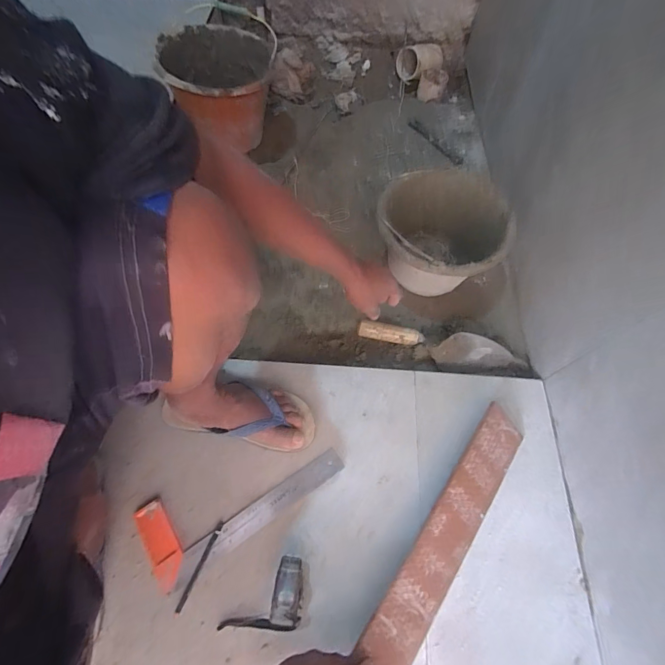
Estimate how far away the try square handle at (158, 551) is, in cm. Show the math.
Opposite edges: (144, 503), (174, 586)
Physical size across the line of sight ~ 13.0 cm
Apparent size = sqrt((174 - 144)**2 + (586 - 503)**2) = 88 px
Focal length ~ 360 px
Depth = focal length * physical size / apparent size = 360 * 13.0 / 88 = 53.2 cm
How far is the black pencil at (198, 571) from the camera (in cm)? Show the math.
Opposite edges: (221, 521), (177, 614)
Physical size across the line of sight ~ 14.8 cm
Apparent size = sqrt((221 - 177)**2 + (614 - 521)**2) = 103 px
Depth = focal length * physical size / apparent size = 360 * 14.8 / 103 = 51.7 cm
